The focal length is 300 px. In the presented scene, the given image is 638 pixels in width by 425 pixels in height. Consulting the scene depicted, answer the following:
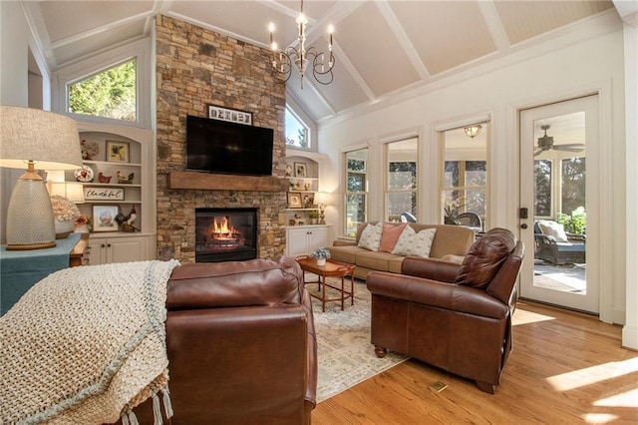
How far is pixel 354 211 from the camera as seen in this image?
6172 millimetres

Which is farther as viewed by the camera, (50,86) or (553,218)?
(50,86)

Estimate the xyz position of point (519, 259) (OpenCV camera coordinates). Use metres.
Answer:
(1.21, 0.28, 1.83)

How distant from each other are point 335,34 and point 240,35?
157cm

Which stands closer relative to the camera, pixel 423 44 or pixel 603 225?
pixel 603 225

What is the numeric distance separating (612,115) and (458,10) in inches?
78.6

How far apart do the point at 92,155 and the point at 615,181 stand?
633 cm

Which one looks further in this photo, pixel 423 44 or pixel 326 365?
pixel 423 44

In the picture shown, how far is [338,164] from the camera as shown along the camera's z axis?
636 centimetres

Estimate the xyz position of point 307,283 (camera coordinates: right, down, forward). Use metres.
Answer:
(-0.16, 0.99, 4.24)

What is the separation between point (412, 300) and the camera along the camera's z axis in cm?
208

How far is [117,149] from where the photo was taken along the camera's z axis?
180 inches

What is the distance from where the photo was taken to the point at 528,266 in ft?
12.0

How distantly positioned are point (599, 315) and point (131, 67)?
6.85 metres

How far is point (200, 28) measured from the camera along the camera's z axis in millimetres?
4695

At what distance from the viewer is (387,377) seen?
202 centimetres

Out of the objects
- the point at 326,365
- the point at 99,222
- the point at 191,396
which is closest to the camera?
the point at 191,396

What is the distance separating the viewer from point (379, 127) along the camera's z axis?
5.50 meters

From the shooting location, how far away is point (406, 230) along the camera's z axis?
4352mm

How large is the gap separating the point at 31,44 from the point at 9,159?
2562 millimetres

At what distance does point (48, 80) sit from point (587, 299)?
6.94m

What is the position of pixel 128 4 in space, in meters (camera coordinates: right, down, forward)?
(-2.34, -2.55, 3.74)

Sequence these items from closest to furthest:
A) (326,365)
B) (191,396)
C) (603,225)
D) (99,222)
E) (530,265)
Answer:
(191,396) → (326,365) → (603,225) → (530,265) → (99,222)
